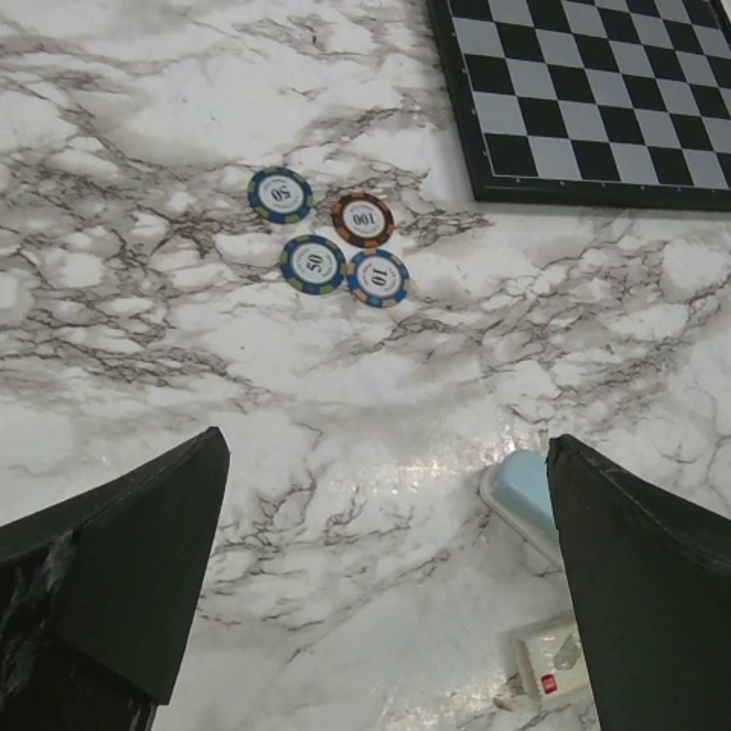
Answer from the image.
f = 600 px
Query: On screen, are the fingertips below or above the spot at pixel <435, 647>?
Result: above
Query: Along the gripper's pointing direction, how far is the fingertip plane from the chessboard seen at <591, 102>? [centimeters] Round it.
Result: 37 cm
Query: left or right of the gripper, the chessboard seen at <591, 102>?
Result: right
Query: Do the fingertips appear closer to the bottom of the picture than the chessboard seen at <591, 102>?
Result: yes
